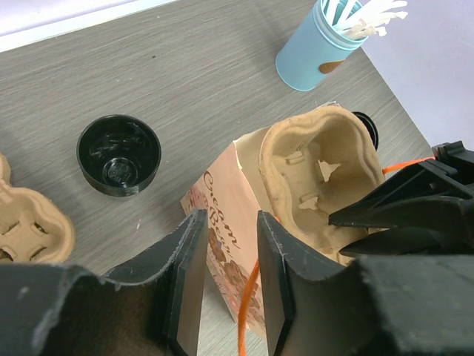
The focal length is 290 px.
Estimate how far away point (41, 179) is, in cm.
40.3
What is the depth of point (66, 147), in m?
0.42
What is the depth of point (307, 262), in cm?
8.0
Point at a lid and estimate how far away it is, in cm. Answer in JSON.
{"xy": [118, 153], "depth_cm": 40.4}
